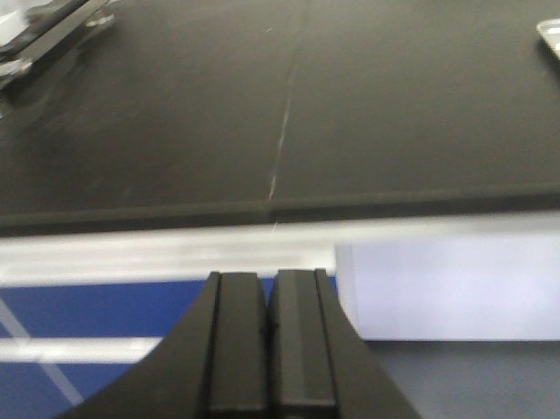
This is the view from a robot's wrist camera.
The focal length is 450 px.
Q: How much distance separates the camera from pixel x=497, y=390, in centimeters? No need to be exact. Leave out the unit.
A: 95
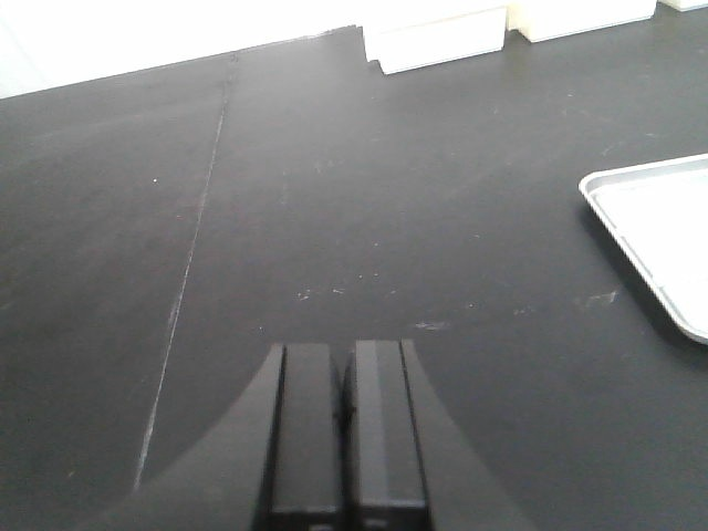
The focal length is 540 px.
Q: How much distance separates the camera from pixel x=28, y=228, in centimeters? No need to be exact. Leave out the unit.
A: 45
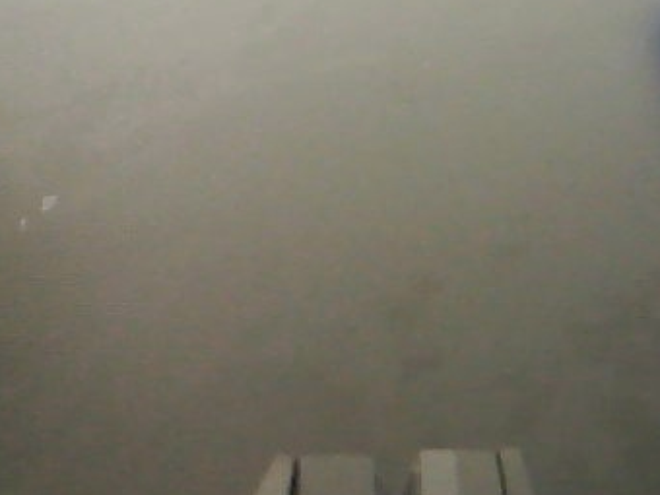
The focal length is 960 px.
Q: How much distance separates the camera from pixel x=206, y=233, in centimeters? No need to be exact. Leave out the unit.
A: 41
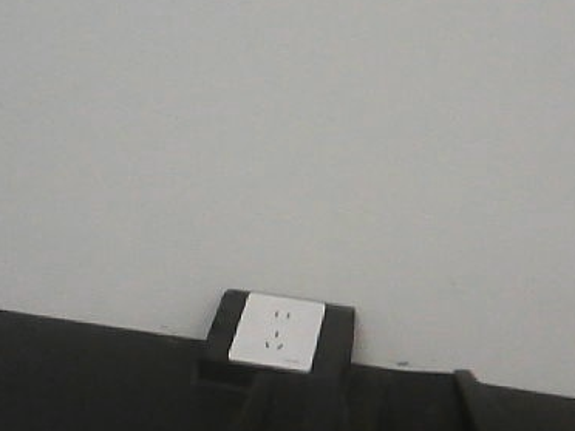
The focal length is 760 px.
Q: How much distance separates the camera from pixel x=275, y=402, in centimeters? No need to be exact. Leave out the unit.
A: 10
